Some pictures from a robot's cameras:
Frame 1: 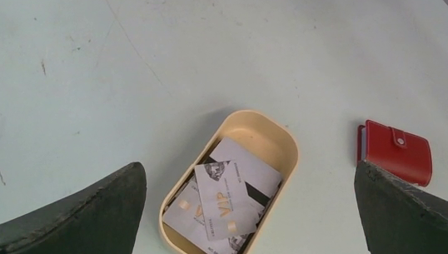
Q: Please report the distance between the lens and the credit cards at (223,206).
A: The depth is 39.1 centimeters.
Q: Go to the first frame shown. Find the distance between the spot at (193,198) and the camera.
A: I'd say 38.9 centimeters.
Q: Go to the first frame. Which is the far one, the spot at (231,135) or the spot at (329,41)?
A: The spot at (329,41), it's more distant.
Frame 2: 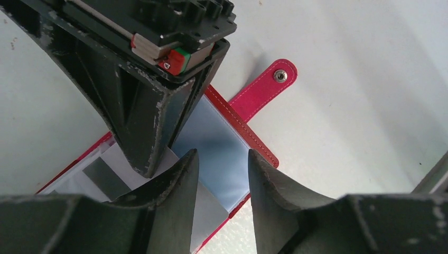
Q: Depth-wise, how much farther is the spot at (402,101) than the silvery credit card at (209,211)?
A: Estimated 6.6 centimeters.
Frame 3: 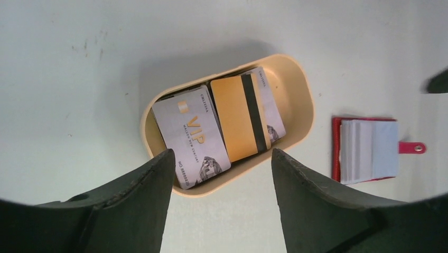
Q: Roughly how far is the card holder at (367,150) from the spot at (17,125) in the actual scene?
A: About 42.7 centimeters apart.
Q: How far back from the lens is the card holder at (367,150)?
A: Roughly 35.1 centimeters from the viewpoint.
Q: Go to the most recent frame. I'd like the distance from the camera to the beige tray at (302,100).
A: 27.3 centimeters.
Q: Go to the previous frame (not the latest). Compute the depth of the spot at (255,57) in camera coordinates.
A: Estimated at 18.6 centimeters.
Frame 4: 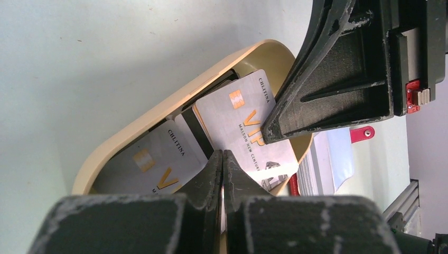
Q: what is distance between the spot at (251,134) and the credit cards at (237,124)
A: My estimate is 1.3 centimeters.
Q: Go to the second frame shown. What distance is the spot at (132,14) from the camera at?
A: 6.7 centimeters or so.
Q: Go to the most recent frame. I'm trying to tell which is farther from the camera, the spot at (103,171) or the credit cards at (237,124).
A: The credit cards at (237,124), I'd say.
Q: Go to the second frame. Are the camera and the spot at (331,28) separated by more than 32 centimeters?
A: Nope
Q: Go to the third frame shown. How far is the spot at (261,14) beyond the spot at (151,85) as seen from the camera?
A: Just about 5.7 centimeters.
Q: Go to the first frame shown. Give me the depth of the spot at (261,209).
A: That's 39.9 centimeters.
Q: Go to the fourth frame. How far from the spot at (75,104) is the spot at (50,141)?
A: It comes to 2.3 centimeters.
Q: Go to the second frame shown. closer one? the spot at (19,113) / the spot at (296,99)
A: It looks like the spot at (19,113) is nearer.
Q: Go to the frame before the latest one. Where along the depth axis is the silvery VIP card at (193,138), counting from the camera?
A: 21.7 centimeters, roughly.
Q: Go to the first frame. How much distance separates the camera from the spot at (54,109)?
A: The spot at (54,109) sits about 43.1 centimeters away.
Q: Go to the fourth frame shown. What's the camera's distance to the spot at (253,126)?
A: The camera is 16.3 centimeters from the spot at (253,126).
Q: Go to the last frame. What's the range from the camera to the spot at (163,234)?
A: I'd say 3.1 centimeters.
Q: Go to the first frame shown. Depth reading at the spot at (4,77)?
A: 43.6 centimeters.
